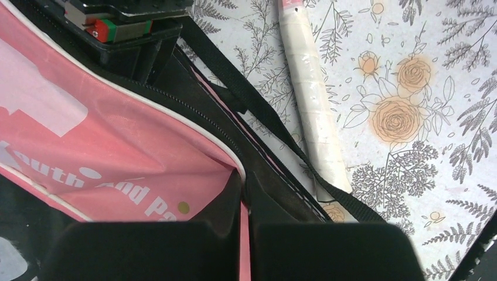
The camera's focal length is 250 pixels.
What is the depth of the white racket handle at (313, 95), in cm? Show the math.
Real span: about 2.6 cm
Opposite edges: (296, 100), (325, 93)
Apparent span = sqrt((325 - 296)^2 + (100 - 93)^2) = 30 px
Distance = focal length * real span / apparent span = 250 * 2.6 / 30 = 21.7 cm
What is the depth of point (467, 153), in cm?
21.3
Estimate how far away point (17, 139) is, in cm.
15.1
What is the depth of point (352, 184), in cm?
22.8
